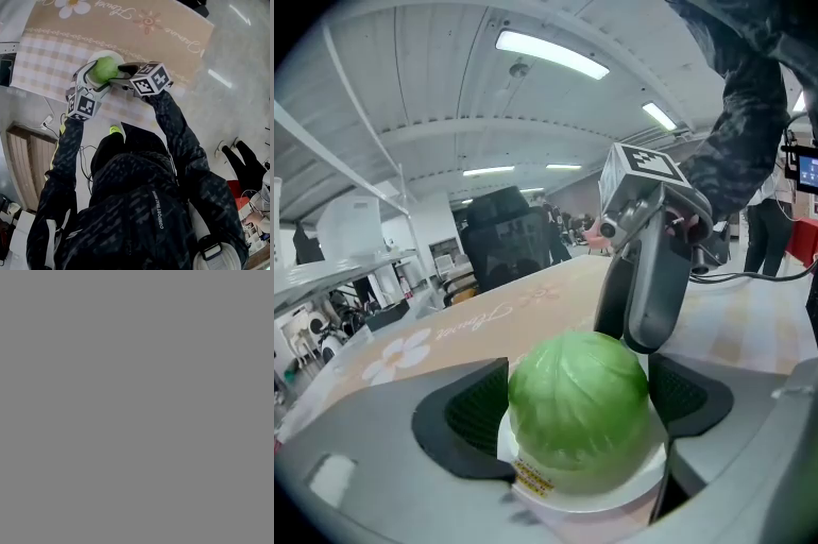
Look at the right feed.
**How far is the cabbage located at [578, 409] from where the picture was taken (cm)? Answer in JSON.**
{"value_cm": 6.9}

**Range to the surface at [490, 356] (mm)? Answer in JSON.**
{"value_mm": 199}

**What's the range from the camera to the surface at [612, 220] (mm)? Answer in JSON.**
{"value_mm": 149}

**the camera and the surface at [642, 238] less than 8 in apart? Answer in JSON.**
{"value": true}

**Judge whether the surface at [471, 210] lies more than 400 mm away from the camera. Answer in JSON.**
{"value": true}

